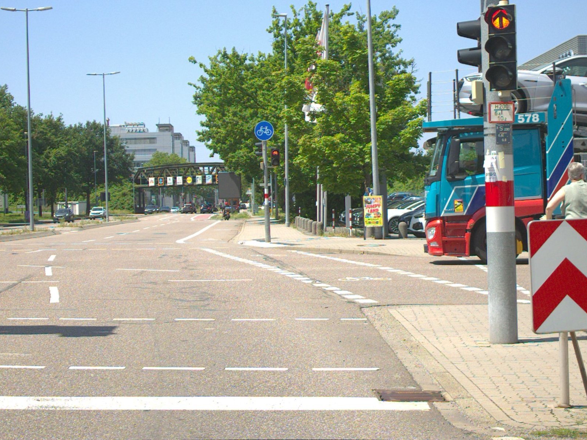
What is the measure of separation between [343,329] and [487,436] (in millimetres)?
5983

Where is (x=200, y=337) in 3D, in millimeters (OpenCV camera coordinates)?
(-962, 1215, 13065)

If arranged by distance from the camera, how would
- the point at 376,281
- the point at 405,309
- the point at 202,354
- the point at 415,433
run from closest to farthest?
1. the point at 415,433
2. the point at 202,354
3. the point at 405,309
4. the point at 376,281

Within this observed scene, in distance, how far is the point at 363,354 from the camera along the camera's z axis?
11930mm

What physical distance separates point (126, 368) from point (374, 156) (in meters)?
28.6

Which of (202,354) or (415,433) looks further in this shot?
(202,354)

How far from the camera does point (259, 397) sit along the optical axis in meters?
9.32

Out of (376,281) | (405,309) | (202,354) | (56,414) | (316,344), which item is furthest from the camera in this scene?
(376,281)

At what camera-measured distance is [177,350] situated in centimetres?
1203

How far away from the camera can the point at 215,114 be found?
6996 centimetres

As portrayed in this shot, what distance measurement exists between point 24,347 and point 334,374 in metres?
3.36

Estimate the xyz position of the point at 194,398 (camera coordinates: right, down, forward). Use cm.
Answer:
(-73, 132, 931)

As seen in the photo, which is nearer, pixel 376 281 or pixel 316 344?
pixel 316 344

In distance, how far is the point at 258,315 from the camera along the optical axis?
1538 centimetres

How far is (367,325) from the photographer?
563 inches

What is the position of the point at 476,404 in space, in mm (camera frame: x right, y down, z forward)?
(1306, 1312, 9012)

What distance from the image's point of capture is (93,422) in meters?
8.37

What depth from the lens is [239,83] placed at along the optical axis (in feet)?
235

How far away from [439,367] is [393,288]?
817 cm

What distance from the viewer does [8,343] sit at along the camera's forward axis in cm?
1251

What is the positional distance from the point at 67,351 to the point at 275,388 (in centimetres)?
302

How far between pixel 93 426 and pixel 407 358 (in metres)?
4.17

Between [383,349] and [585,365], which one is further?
[383,349]
